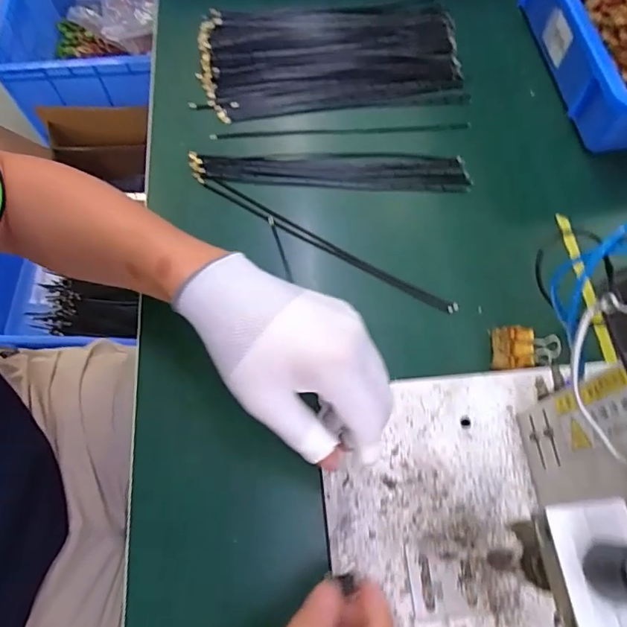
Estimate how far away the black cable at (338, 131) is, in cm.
50.8
